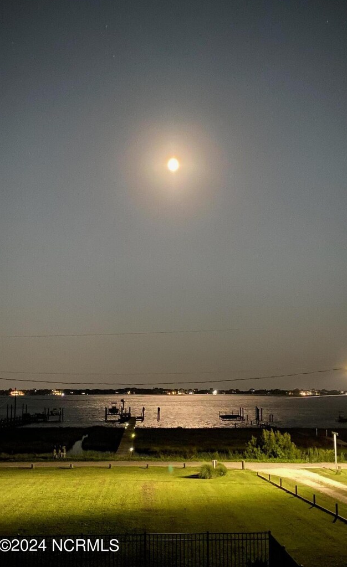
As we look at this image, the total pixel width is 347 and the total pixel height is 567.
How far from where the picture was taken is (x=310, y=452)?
160ft

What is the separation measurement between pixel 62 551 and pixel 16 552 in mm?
1972

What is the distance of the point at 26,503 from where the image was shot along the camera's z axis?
2767 cm

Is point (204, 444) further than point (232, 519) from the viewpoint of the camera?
Yes

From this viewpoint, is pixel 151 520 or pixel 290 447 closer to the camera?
pixel 151 520

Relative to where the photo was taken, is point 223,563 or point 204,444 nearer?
point 223,563

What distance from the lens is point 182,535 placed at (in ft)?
70.1

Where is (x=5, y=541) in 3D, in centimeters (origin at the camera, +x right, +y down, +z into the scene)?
(-654, 1008, 2000)

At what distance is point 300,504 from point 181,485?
28.3 feet

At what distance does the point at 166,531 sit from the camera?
73.1 feet

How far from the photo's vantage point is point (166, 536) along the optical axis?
2144cm

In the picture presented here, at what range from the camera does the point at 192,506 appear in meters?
26.8

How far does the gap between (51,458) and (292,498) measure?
26.0 metres

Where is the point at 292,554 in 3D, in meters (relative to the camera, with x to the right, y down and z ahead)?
(4.51, 10.25, 19.32)

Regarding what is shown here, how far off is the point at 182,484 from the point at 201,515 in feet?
29.0

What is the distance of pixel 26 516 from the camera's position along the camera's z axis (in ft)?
80.8

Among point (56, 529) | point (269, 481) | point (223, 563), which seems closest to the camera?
point (223, 563)

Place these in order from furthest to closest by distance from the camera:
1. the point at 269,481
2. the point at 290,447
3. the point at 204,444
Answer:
the point at 204,444 → the point at 290,447 → the point at 269,481

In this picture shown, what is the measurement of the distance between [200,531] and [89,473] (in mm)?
18122

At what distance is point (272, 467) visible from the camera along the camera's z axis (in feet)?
139

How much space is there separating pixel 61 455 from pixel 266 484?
23.2 m

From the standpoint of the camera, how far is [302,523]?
77.1ft

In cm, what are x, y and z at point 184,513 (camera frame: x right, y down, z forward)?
(56, 1136, 2522)
